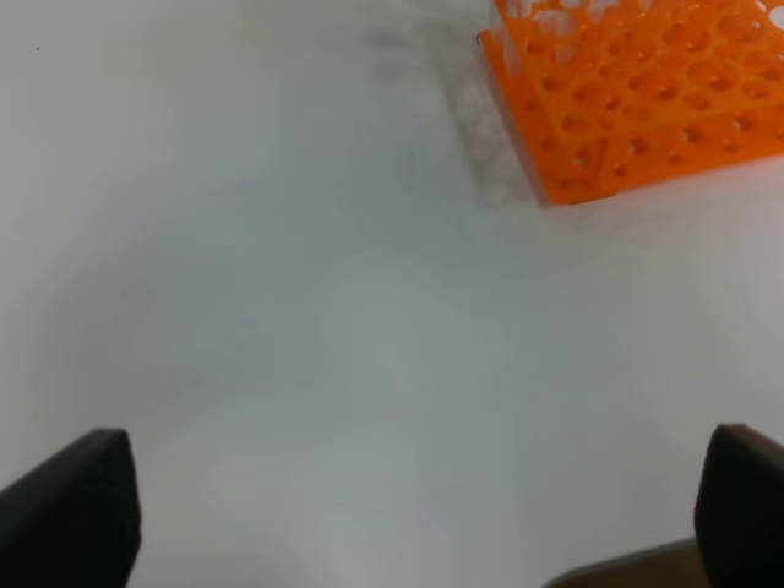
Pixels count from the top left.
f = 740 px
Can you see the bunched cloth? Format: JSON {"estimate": false}
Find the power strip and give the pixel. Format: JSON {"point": null}
